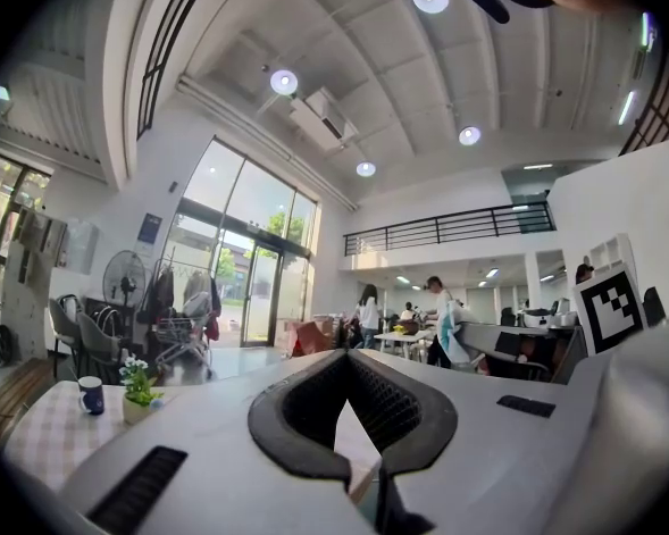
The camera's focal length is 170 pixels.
Relative to the camera, the point at <287, 130> sits at a depth of 4.0 meters.
Of the point at <340, 164> and the point at <201, 303>, the lower depth value goes to the point at <201, 303>.
The straight-line distance between the point at <340, 164> and the point at <227, 256> is 4.5 meters.
Checking the point at <227, 256> against the point at <283, 310>, the farther from the camera turns out to be the point at <283, 310>.
Of the point at <241, 150> and the point at <494, 298>, the camera is farther from the point at <494, 298>.
